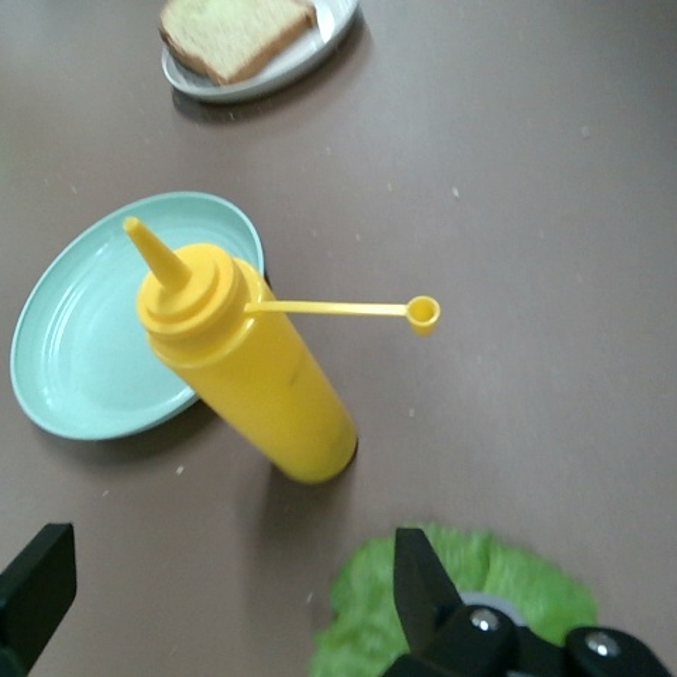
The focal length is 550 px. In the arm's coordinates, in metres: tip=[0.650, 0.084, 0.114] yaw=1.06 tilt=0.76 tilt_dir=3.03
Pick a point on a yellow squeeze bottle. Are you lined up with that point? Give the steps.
Yellow squeeze bottle: at (248, 363)
Where the gripper would land if lowered straight down: (338, 591)
Gap right in the picture ≈ 0.003 m
Gap up in the picture ≈ 0.059 m
Picture right, in the arm's axes = (cos(yaw), sin(yaw)) = (cos(1.06), sin(1.06)) = (0.489, 0.872)
Picture up, in the arm's axes = (-sin(yaw), cos(yaw)) = (-0.872, 0.489)
Move = gap right × picture right + gap up × picture up = 0.003 × (0.489, 0.872) + 0.059 × (-0.872, 0.489) = (-0.050, 0.031) m
New position = tip + move = (0.650, 0.084) + (-0.050, 0.031) = (0.600, 0.115) m
Distance to move = √((-0.050)² + 0.031²) = 0.059 m
Lined up (within 0.02 m)? 0.059 ≥ 0.02, so no
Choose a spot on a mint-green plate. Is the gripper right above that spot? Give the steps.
Mint-green plate: at (89, 380)
Where the gripper would land if lowered straight down: (338, 591)
Gap right in the picture ≈ -0.166 m
Gap up in the picture ≈ 0.147 m
Picture right, in the arm's axes = (cos(yaw), sin(yaw)) = (cos(1.06), sin(1.06)) = (0.489, 0.872)
Picture up, in the arm's axes = (-sin(yaw), cos(yaw)) = (-0.872, 0.489)
Move = gap right × picture right + gap up × picture up = -0.166 × (0.489, 0.872) + 0.147 × (-0.872, 0.489) = (-0.209, -0.073) m
New position = tip + move = (0.650, 0.084) + (-0.209, -0.073) = (0.441, 0.011) m
Distance to move = √((-0.209)² + (-0.073)²) = 0.221 m
Lined up (within 0.02 m)? 0.221 ≥ 0.02, so no
